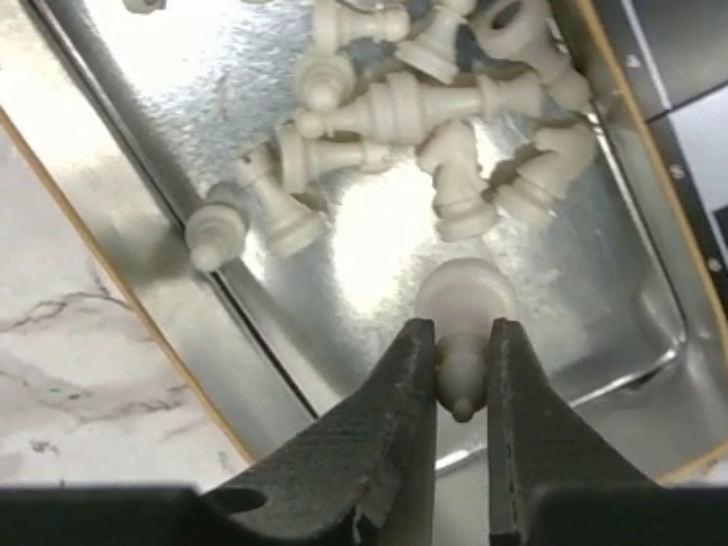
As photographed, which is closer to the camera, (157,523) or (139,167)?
(157,523)

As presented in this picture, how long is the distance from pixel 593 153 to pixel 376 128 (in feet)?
0.198

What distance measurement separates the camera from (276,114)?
226mm

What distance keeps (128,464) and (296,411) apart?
56mm

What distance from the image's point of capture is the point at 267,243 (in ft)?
0.789

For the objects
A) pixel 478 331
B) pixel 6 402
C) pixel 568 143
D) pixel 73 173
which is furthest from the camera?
pixel 6 402

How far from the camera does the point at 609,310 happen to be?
249 millimetres

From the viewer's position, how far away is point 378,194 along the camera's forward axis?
0.770 ft

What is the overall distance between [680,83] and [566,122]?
3.2 cm

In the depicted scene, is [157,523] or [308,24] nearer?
[157,523]

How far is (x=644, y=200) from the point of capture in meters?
0.227

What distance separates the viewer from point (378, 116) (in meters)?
0.208

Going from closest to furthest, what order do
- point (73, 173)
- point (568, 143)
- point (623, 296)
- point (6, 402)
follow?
point (73, 173)
point (568, 143)
point (623, 296)
point (6, 402)

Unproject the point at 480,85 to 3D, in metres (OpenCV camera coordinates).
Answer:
(0.030, -0.048, 0.212)

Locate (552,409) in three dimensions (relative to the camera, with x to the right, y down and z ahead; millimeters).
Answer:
(22, 16, 99)

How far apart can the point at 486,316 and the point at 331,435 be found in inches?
2.43

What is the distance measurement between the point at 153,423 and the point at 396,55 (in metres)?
0.135

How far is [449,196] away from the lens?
224mm

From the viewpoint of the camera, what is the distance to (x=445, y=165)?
0.733 feet

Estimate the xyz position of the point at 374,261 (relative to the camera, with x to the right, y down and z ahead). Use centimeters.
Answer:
(0.4, -0.4, 24.3)

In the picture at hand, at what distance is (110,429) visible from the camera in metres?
0.271

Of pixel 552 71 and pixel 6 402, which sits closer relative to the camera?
pixel 552 71

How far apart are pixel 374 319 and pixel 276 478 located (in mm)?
169
